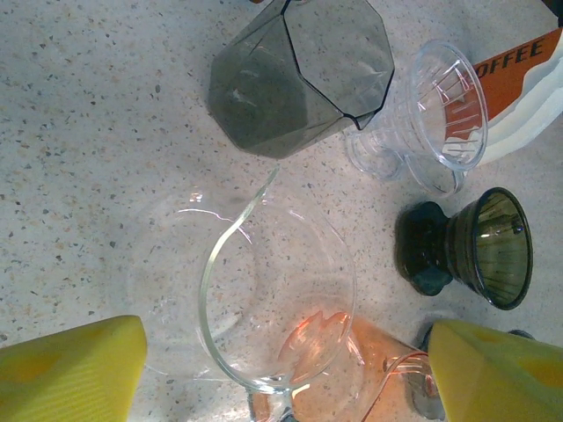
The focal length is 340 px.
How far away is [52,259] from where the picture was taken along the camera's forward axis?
7.32 inches

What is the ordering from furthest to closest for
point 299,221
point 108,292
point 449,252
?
1. point 449,252
2. point 299,221
3. point 108,292

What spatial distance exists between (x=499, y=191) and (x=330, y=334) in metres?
0.193

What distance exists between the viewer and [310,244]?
0.283 metres

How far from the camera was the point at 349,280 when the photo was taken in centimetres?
30.2

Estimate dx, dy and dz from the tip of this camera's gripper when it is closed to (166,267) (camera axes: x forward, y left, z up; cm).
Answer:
(12.6, 7.5, -0.2)

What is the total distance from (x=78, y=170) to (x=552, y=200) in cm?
68.7

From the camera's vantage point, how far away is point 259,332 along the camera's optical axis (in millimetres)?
250

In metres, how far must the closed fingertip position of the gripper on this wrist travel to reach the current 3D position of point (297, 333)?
0.185

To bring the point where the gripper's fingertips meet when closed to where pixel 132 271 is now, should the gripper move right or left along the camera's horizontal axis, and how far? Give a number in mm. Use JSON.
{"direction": "left", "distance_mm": 92}

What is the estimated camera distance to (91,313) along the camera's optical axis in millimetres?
194

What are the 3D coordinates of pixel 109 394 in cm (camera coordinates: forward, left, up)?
(7.6, 3.9, -4.2)

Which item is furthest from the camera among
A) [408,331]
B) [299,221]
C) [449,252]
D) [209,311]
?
[408,331]

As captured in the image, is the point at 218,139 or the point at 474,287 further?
the point at 474,287

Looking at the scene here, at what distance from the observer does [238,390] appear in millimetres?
237

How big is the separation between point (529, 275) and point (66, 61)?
15.82 inches

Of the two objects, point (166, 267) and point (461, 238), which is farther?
point (461, 238)

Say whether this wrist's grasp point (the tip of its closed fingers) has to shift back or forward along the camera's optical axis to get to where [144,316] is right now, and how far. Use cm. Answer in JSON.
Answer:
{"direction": "forward", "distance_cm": 11.6}

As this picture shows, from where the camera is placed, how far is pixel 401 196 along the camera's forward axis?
0.353m

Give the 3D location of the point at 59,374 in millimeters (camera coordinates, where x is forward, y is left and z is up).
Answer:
(62, 40, -30)

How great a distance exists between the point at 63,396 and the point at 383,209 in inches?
12.25

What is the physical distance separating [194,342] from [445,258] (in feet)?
0.751

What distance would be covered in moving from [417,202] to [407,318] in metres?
0.121

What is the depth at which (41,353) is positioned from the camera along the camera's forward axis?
7.0cm

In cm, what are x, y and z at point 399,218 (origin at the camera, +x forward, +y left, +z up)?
(34.8, -12.1, -0.8)

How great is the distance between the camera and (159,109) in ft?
0.740

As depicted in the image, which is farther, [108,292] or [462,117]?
[462,117]
